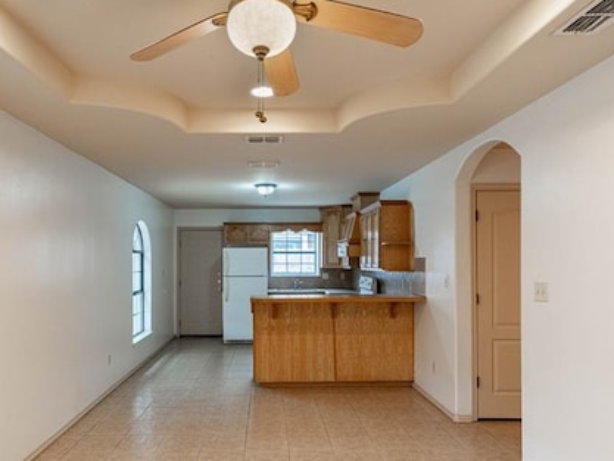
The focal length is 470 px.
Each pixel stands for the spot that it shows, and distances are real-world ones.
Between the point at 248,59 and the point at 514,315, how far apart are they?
9.95ft

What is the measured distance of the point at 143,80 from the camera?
2.86 meters

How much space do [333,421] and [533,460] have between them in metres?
1.59

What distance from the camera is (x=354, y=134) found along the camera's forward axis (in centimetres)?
357

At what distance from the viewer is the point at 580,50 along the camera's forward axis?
225 centimetres

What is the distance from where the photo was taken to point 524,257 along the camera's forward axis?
9.93 feet

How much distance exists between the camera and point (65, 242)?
367 centimetres

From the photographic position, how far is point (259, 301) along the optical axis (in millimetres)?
4967

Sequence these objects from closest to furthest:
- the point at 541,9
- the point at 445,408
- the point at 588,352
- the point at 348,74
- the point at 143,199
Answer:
the point at 541,9, the point at 588,352, the point at 348,74, the point at 445,408, the point at 143,199

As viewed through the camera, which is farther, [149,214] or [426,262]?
[149,214]

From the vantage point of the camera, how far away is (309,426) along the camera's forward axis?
382 centimetres

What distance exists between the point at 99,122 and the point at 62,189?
2.78ft

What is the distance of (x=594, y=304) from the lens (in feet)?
7.88

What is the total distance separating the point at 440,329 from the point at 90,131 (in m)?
3.42

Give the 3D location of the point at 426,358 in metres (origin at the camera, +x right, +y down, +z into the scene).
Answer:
(1.19, 1.30, 4.76)

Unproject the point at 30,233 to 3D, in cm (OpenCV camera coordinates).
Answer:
(-191, 2, 309)

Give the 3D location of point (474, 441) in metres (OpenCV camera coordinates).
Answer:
(1.27, 1.61, 3.59)

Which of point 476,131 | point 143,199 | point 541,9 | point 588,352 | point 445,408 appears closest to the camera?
point 541,9

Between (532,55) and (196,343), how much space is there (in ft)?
21.6

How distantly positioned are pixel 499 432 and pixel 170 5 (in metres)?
3.78

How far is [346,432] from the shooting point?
3.71 meters

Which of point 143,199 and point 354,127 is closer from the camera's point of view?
point 354,127

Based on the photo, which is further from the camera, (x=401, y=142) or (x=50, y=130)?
(x=401, y=142)
